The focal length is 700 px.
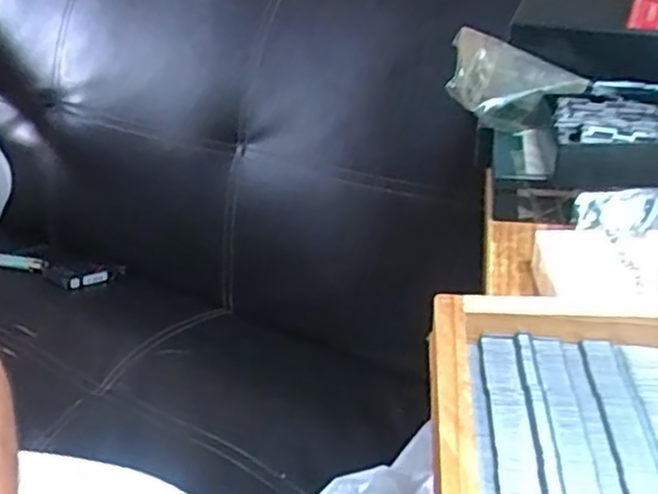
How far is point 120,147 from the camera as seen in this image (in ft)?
3.368

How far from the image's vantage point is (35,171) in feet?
3.818

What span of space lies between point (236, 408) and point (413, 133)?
35.6 cm

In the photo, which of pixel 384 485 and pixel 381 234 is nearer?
pixel 384 485

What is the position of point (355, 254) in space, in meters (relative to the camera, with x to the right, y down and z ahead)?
(0.032, 0.008, 0.846)

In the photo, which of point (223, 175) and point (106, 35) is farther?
point (106, 35)

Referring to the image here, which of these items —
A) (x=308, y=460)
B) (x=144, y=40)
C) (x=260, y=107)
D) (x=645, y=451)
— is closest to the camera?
(x=645, y=451)

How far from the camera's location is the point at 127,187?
1039 millimetres

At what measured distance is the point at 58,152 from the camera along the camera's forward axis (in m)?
1.123

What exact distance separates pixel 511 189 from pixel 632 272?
0.308 ft

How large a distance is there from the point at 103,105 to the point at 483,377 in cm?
89.7

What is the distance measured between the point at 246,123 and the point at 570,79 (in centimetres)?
55.8

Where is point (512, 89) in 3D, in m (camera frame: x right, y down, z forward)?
(0.106, -0.091, 0.405)

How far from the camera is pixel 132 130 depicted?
100.2cm

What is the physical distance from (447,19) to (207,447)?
501 mm

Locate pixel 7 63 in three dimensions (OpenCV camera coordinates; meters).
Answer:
(-0.536, -0.306, 1.172)

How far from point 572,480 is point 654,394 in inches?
2.27

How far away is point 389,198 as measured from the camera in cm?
78.2

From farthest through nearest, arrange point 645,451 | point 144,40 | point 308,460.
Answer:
point 144,40, point 308,460, point 645,451

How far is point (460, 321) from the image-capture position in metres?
0.283

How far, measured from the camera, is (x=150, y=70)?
100.8 centimetres

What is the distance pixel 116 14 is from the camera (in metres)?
1.040

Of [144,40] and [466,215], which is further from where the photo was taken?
[144,40]
